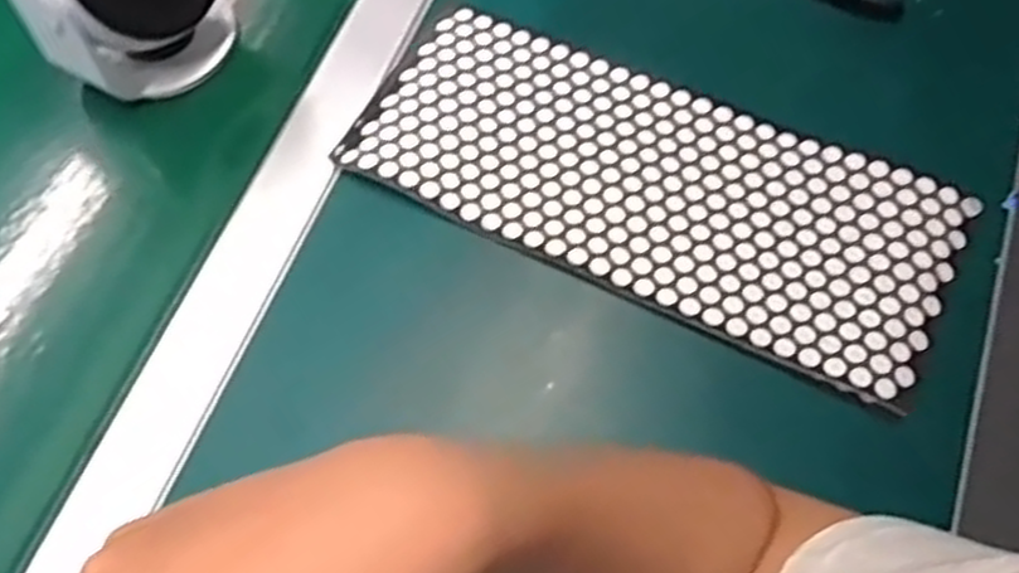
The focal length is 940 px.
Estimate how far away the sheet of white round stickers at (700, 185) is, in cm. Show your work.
Edge pixels: (395, 70), (943, 309)
Physical size ≈ 31.8 cm
Size in pixels = √((943 - 395)² + (309 - 70)²) = 598 px
Depth = focal length × physical size / size in pixels = 940 × 31.8 / 598 = 50.0 cm
